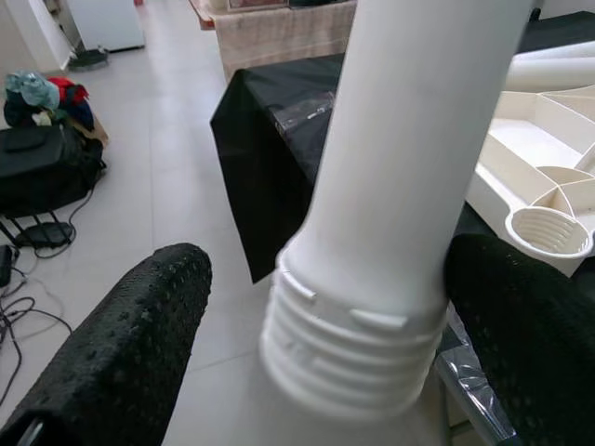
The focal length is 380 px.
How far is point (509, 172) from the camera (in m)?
0.344
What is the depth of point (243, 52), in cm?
102.1
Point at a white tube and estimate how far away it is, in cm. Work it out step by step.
Location: (540, 74)
Opposite edges: (549, 59), (550, 90)
Apparent size = sqrt((550 - 549)**2 + (90 - 59)**2) = 31 px
True size ~ 3.4 cm
Distance from the camera = focal length * true size / apparent size = 380 * 3.4 / 31 = 41.7 cm
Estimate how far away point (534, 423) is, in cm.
6.4
